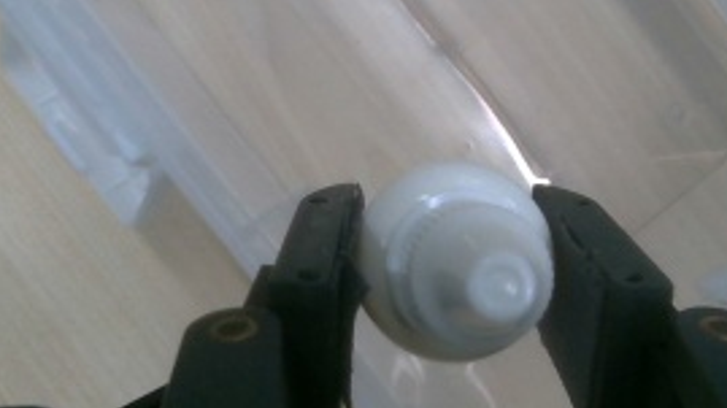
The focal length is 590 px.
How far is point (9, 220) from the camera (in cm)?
23.8
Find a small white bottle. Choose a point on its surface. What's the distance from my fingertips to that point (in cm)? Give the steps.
Where the fingertips would meet: at (434, 225), depth ≈ 11.2 cm
Small white bottle: at (455, 233), depth ≈ 8.2 cm
Forward = object depth - fingertip depth = 8.2 - 11.2 = -3.0 cm
Right of the fingertips ≈ 0.1 cm
Down from the fingertips ≈ -0.1 cm
Total distance = √(forward² + right² + down²) = √((-3.0)² + 0.1² + (-0.1)²) = 3.0 cm
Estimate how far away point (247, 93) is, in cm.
24.0
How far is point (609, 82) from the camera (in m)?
0.244
